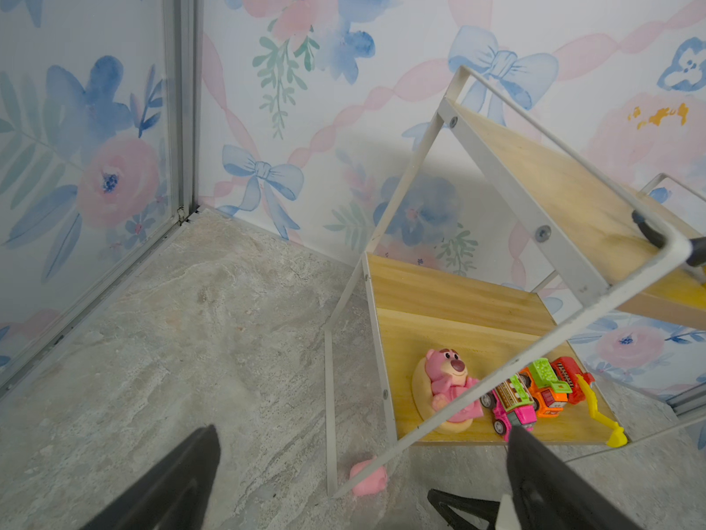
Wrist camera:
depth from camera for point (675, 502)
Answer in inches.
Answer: That's 19.3 inches.
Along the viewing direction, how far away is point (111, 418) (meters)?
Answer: I'd say 0.301 meters.
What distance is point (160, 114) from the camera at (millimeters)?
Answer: That's 446 millimeters.
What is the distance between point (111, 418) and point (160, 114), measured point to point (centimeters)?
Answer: Looks like 38.1 centimeters.
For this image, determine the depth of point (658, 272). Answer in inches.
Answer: 4.1 inches, roughly.
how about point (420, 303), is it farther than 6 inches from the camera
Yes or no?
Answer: Yes.
